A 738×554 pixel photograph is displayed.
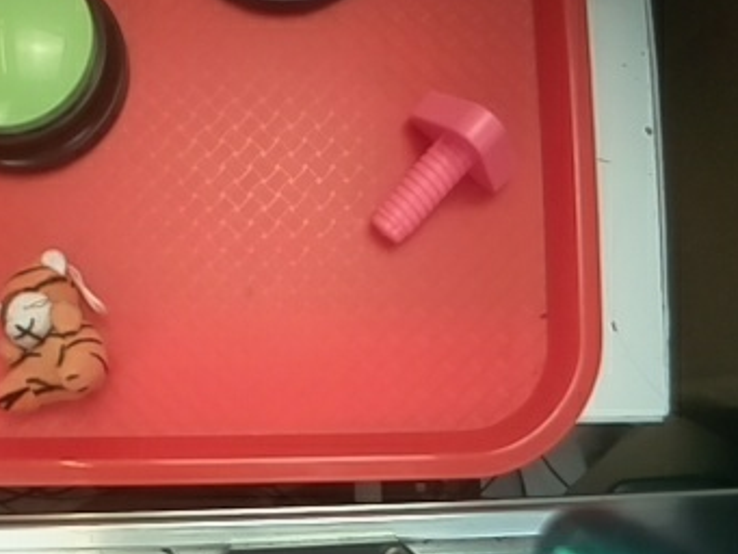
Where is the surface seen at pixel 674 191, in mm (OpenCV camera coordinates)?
(134, -37, 334)

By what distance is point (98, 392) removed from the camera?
277mm

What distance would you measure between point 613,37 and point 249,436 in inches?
9.24

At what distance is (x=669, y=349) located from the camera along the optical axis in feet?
1.080

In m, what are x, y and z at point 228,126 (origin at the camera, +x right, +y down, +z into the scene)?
(-0.058, -0.063, 0.301)

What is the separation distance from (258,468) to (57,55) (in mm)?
176

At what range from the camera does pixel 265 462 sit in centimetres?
27.3

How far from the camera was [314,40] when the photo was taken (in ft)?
1.027

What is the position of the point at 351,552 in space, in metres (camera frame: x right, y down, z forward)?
(-0.005, 0.104, 0.263)

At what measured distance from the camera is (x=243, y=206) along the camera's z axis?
0.975 ft

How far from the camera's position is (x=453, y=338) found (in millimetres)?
304

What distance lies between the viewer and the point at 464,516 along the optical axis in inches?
10.96

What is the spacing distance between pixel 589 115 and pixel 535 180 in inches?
1.30

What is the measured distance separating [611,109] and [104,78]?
21.4cm

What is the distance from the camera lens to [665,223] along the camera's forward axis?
331 millimetres

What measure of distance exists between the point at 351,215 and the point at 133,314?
99 millimetres

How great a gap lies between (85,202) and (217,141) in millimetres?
60

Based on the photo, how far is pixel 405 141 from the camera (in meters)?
0.313
